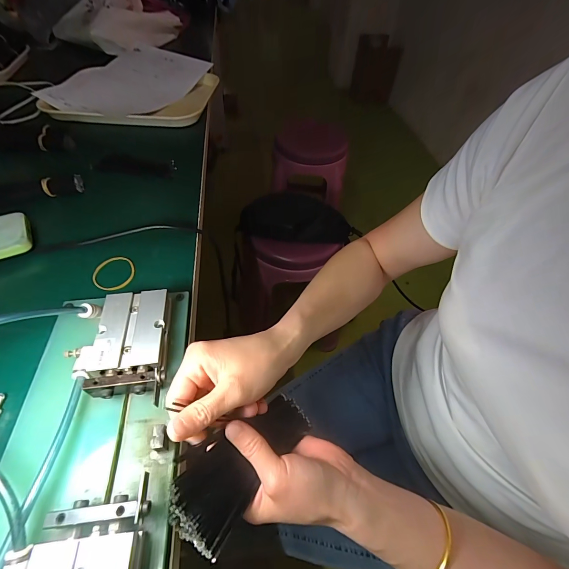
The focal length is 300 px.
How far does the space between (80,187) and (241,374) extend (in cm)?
37.1

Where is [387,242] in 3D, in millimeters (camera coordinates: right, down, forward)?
(122, -50, 356)

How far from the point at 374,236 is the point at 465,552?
29.7cm

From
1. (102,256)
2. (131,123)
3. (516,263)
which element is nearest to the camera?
(516,263)

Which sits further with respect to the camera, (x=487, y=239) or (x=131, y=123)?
(x=131, y=123)

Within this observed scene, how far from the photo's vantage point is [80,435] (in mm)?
224

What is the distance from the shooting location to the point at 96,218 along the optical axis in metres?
0.40

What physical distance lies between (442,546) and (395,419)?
0.689 ft

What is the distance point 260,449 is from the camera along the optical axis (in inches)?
8.69

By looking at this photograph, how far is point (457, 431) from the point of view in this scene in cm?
33.0

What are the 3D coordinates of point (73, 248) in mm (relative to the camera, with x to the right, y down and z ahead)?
(-243, -41, 345)

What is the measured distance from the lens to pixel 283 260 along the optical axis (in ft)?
2.48

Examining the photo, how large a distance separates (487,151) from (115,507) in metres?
0.34

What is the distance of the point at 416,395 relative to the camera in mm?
399

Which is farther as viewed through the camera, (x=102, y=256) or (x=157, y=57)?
(x=157, y=57)

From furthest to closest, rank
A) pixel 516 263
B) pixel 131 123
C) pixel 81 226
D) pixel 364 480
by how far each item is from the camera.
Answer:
1. pixel 131 123
2. pixel 81 226
3. pixel 364 480
4. pixel 516 263

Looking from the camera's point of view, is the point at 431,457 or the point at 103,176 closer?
the point at 431,457

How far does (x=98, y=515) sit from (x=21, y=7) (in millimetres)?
1514

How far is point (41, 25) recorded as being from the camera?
2.695 ft

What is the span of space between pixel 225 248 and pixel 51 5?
82.5 cm

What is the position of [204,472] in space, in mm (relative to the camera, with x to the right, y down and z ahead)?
(-56, 131, 208)

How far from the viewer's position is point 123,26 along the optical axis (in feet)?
2.42

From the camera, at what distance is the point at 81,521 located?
178mm
